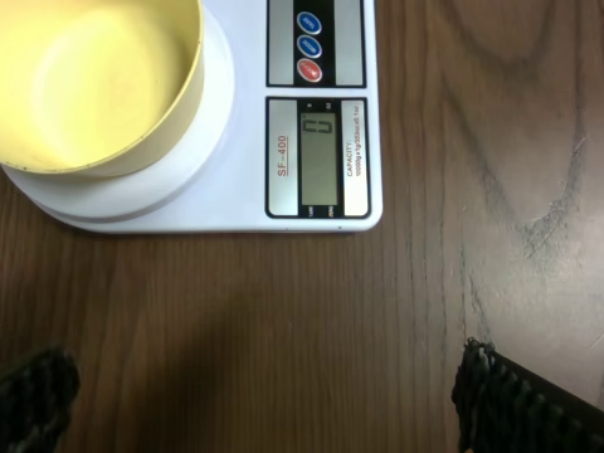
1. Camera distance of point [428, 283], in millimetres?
224 millimetres
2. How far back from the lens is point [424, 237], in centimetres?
22.9 centimetres
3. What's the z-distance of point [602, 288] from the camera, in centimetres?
22.1 centimetres
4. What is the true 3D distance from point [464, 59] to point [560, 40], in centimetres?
5.5 centimetres
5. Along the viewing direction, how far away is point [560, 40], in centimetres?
24.8 centimetres
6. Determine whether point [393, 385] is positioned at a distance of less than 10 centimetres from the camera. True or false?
false
